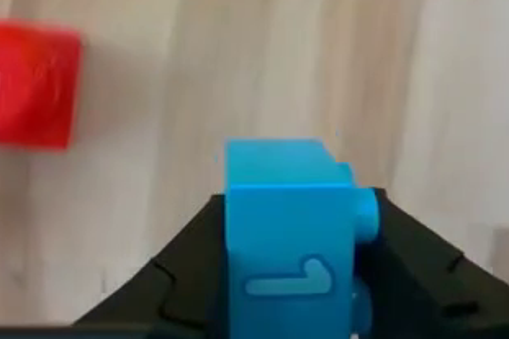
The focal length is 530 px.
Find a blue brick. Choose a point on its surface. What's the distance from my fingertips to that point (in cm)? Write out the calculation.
Where the fingertips would meet: pixel (284, 214), depth: about 11.0 cm
Blue brick: pixel (292, 262), depth: about 8.0 cm
Forward = object depth - fingertip depth = 8.0 - 11.0 = -3.0 cm
Right of the fingertips: about -0.2 cm
Down from the fingertips: about 0.2 cm
Distance = sqrt(forward^2 + right^2 + down^2) = sqrt((-3.0)^2 + (-0.2)^2 + 0.2^2) = 3.0 cm
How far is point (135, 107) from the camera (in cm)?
15.8
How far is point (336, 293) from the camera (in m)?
0.082
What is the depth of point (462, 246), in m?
0.180
